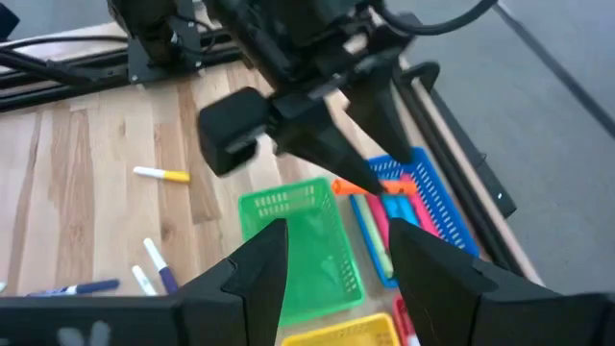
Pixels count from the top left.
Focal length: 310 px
Operator: After a 20in push forward along its pointing axis, is the end effector still shy of the green tray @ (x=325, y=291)? Yes or no?
Robot: no
Operator: Left or right: where is the orange marker @ (x=396, y=187) relative to the jaws? Reply in plain English.
Robot: It's right for the orange marker @ (x=396, y=187).
Operator: how far do the fingers have to go forward to get to the orange marker @ (x=396, y=187)
A rough figure will do. Reply in plain English.
Robot: 10in.
Operator: Self-check: in my camera frame, up or down to aim at the green tray? Reply in plain English.
Robot: Down, as the camera sees it.
